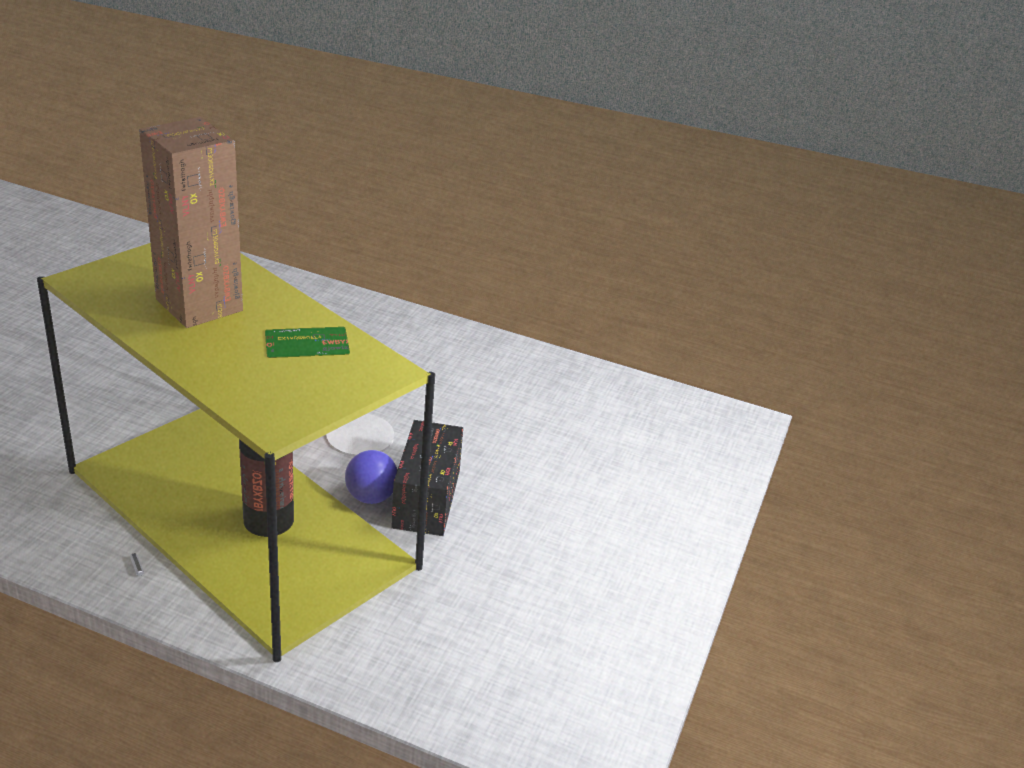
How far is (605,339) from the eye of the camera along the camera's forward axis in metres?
3.239

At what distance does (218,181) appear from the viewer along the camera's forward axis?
1145 millimetres

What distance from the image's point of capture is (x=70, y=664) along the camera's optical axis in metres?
2.127

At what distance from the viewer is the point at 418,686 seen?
47.14 inches

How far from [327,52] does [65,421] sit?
388.8cm

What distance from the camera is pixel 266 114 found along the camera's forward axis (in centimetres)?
433.5

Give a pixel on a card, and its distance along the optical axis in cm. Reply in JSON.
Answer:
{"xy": [306, 342], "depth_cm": 120.7}

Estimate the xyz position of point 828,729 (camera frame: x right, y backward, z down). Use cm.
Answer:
(60.4, -216.7, 65.9)

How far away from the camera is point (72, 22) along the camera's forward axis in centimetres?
496.5

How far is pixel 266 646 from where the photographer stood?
47.88 inches

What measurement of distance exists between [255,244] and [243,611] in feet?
7.892

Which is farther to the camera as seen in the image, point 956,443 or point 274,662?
point 956,443

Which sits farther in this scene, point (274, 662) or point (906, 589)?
point (906, 589)

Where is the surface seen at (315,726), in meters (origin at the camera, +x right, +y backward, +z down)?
(-0.357, -2.064, 0.622)

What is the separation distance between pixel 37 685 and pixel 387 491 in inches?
42.30

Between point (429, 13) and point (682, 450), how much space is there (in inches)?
141.40

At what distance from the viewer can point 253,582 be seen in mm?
1284

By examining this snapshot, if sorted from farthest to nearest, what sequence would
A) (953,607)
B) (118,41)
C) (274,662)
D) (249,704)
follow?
(118,41), (953,607), (249,704), (274,662)
